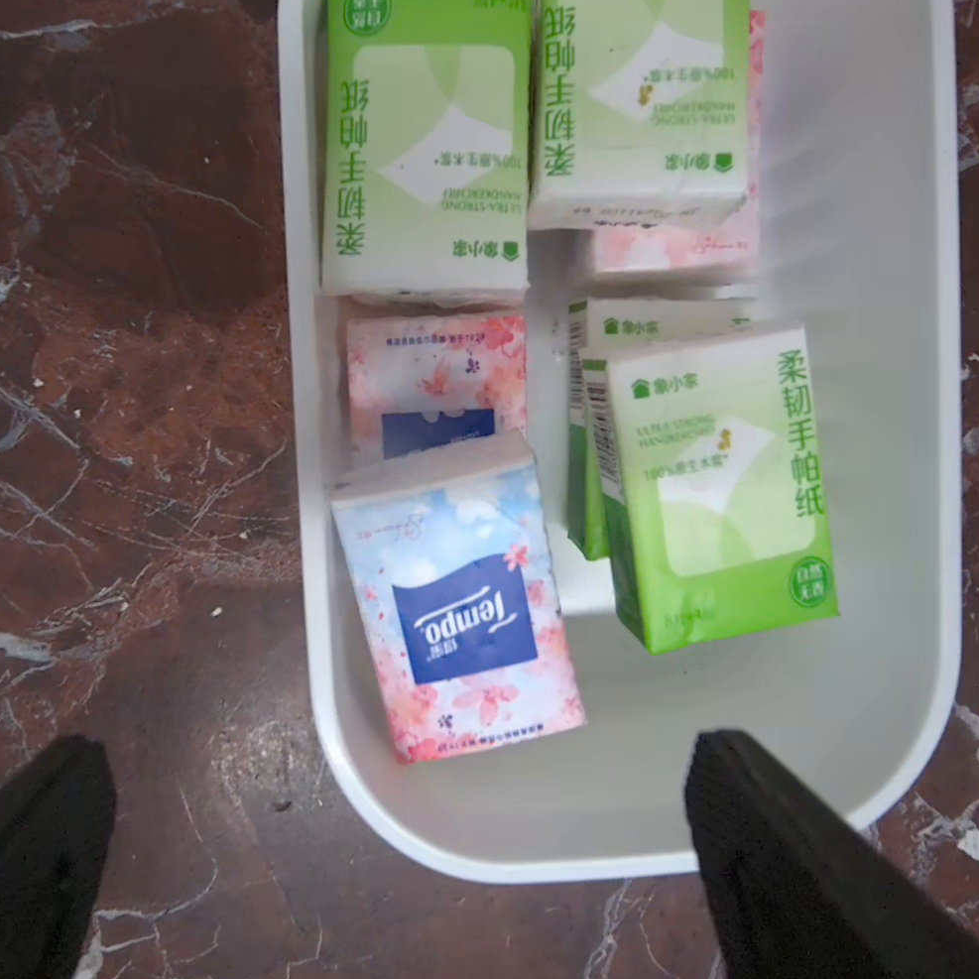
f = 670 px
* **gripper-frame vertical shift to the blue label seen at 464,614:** down: 3.6 cm
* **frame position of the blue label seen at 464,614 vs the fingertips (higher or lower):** higher
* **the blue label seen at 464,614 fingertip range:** 7.6 cm
